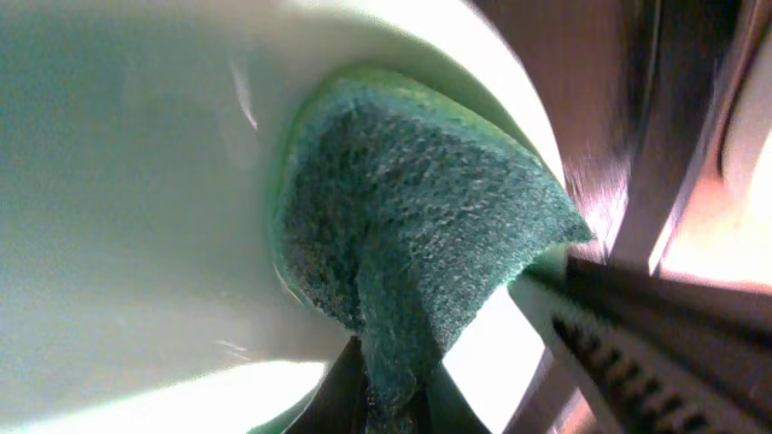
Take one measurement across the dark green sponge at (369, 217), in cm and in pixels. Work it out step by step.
Actual size ≈ 5.3 cm
Edges: (287, 141), (475, 315)
Size in the image = √((475 − 287)² + (315 − 141)²) = 256 px
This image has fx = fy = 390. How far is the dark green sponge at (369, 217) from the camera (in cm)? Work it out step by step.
Depth = focal length × actual size ÷ size in the image = 390 × 5.3 ÷ 256 = 8.1 cm
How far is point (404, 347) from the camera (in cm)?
7.8
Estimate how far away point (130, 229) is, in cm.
6.5
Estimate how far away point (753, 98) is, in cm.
19.2
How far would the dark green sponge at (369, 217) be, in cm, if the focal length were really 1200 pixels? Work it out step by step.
Depth = focal length × actual size ÷ size in the image = 1200 × 5.3 ÷ 256 = 24.8 cm
